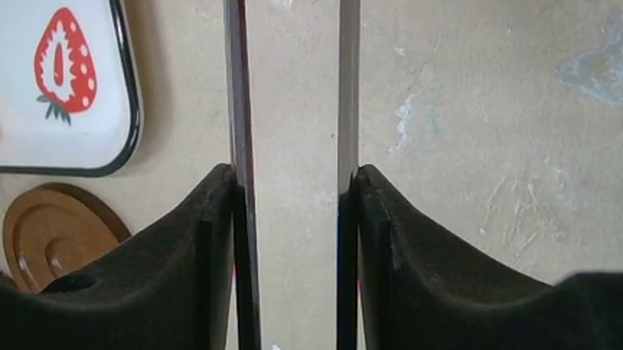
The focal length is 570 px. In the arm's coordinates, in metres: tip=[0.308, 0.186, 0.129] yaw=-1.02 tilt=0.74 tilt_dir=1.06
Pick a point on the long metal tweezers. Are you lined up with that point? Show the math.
Long metal tweezers: at (241, 211)
Spot straight below the gripper: (406, 90)
Error right in the image ≈ -0.004 m
Error up in the image ≈ 0.000 m
Image right, in the arm's axes = (cos(yaw), sin(yaw)) = (cos(-1.02), sin(-1.02)) = (0.523, -0.852)
Image up, in the arm's axes = (-sin(yaw), cos(yaw)) = (0.852, 0.523)
Move = error right * image right + error up * image up = -0.004 * (0.523, -0.852) + 0.000 * (0.852, 0.523) = (-0.002, 0.003) m
Goal = tip + move = (0.308, 0.186) + (-0.002, 0.003) = (0.306, 0.189) m
Length of the move = sqrt((-0.002)^2 + 0.003^2) = 0.004 m
Lined up (within 0.02 m)? 0.004 < 0.02, so yes
